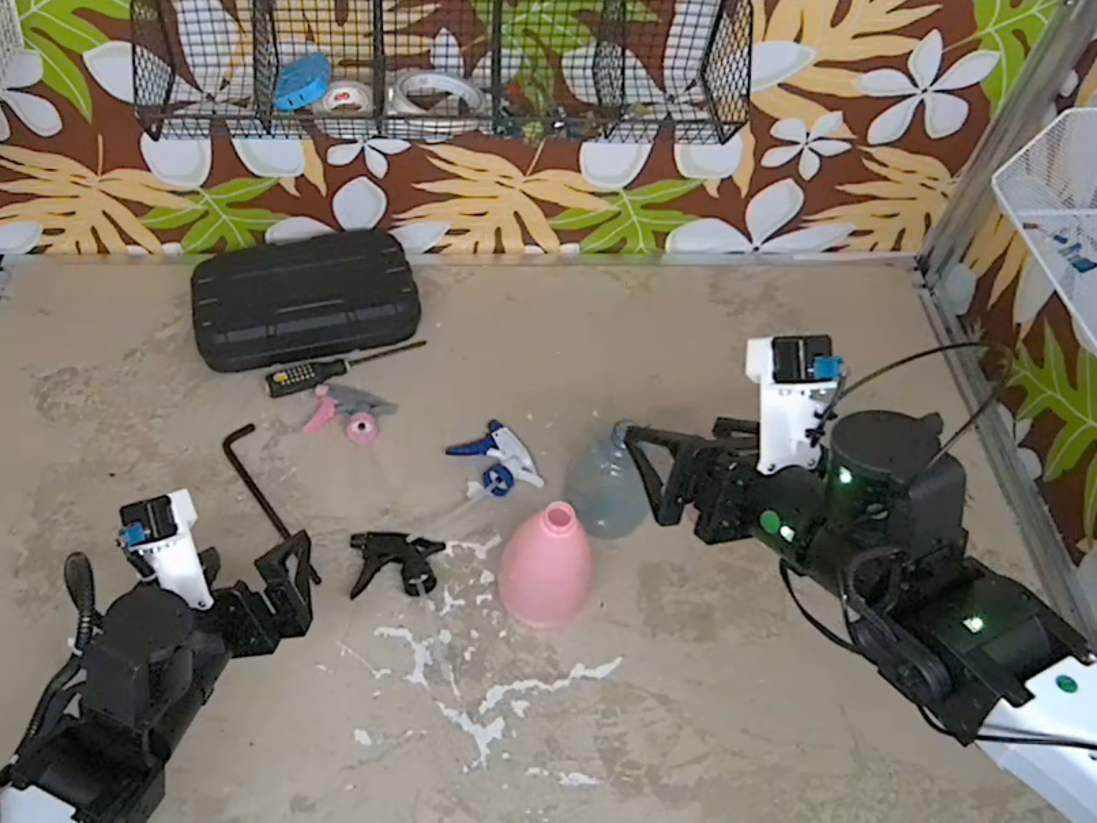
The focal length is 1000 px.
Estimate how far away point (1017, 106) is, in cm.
108.2
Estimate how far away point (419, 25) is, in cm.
99.1
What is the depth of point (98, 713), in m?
0.64
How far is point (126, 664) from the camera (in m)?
0.62
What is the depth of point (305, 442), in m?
1.06
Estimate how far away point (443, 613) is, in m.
0.94
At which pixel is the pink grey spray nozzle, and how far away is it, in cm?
(361, 412), 106.8 cm
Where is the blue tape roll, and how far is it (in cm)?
(303, 83), 96.9 cm
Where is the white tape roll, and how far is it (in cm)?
(439, 90), 100.6 cm
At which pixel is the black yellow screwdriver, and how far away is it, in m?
(303, 376), 1.097 m
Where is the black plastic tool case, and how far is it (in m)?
(318, 296), 1.114 m
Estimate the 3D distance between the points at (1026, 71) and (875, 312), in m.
0.30
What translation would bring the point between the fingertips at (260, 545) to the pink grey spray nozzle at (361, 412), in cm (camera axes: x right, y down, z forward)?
7.5, -10.1, 22.4
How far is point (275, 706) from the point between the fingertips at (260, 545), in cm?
17.0
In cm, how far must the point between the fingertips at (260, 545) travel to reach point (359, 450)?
22.5
